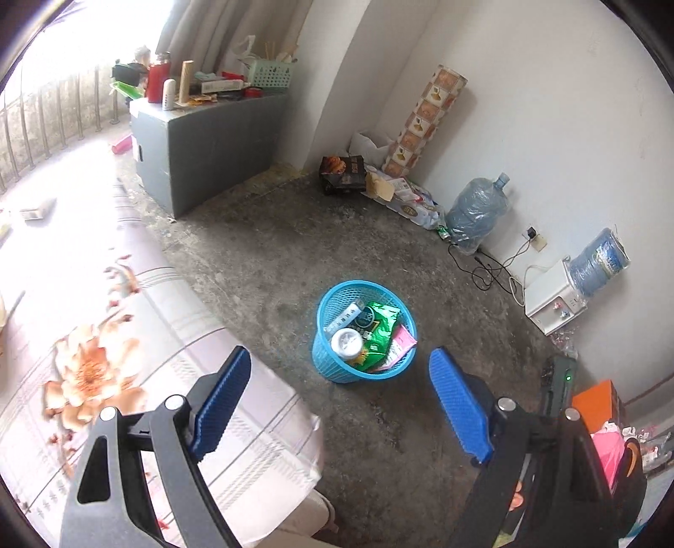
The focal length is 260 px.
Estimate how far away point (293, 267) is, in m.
0.88
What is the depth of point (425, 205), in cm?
125.0
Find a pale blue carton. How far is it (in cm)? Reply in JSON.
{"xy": [346, 316], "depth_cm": 62.1}
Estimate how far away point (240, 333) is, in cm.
69.2
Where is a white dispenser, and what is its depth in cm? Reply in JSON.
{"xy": [552, 302], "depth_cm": 111.3}
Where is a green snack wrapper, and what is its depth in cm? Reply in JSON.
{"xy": [375, 331], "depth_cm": 65.3}
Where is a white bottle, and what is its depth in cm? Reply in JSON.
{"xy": [346, 344], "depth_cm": 51.4}
